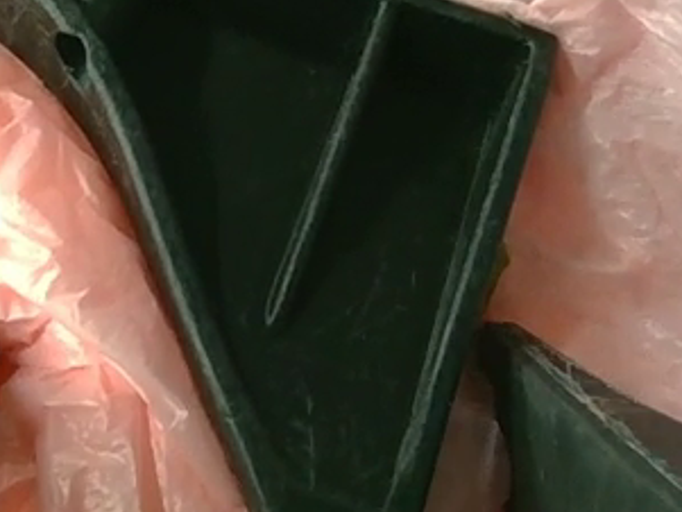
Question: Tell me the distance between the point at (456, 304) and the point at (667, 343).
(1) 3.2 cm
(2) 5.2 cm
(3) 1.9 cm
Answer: 1

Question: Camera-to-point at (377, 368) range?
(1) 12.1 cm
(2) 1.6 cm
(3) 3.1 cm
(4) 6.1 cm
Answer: 1

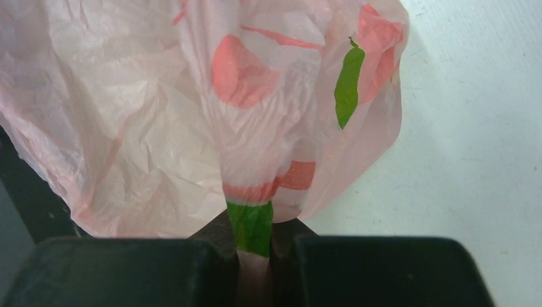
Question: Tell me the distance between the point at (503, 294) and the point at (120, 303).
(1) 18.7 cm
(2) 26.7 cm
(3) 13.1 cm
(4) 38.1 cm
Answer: 4

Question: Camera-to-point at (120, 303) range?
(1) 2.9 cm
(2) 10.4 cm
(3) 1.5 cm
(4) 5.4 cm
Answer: 1

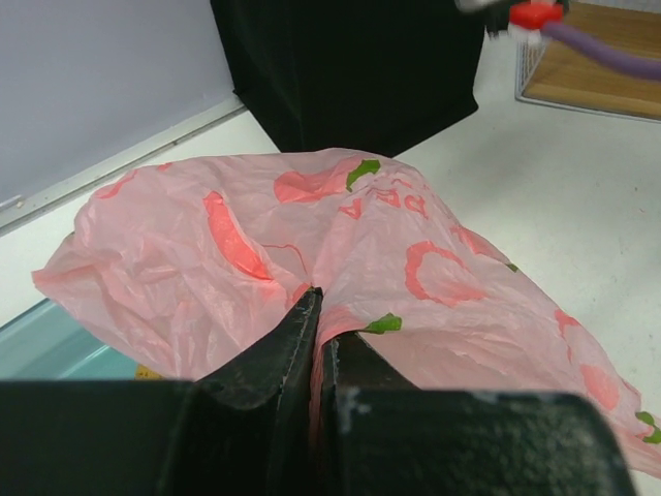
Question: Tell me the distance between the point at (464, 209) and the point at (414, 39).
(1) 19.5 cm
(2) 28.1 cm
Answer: 1

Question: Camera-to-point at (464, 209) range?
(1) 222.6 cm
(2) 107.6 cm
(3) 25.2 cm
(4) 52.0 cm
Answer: 4

